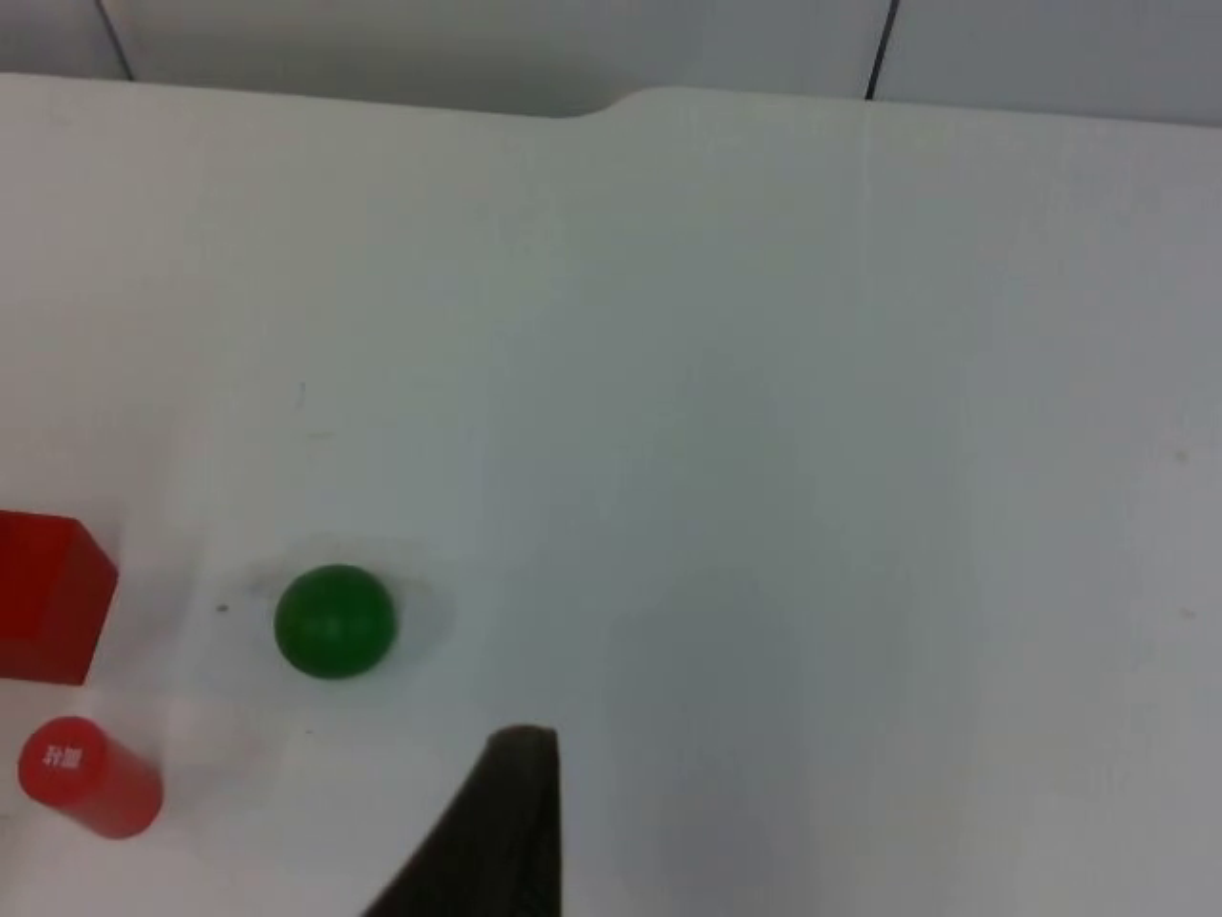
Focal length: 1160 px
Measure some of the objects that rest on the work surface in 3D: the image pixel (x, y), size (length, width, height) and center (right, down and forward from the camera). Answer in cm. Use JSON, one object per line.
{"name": "red cylinder", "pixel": [71, 767], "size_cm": [2.9, 2.8, 5.9], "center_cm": [-17.6, 11.3, 40.1]}
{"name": "green ball", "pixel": [333, 621], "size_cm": [4.1, 3.8, 3.7], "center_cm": [-10.3, 6.6, 44.4]}

